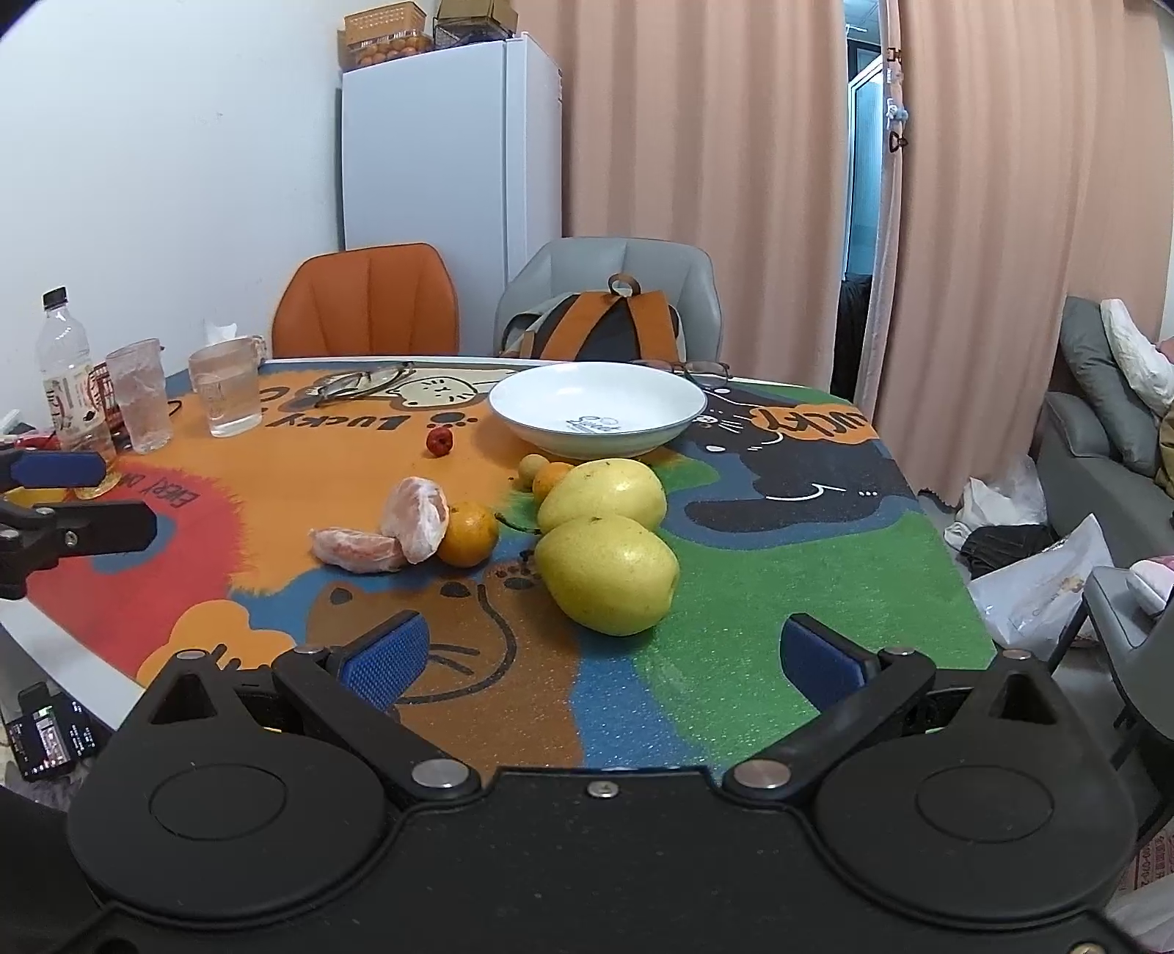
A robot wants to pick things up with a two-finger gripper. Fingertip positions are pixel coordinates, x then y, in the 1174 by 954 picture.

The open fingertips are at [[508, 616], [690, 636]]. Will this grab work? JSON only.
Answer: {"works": false, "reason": "slips"}

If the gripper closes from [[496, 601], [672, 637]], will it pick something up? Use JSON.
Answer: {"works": false, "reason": "slips"}

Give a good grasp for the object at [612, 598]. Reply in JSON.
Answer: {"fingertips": [[523, 564], [685, 600]]}

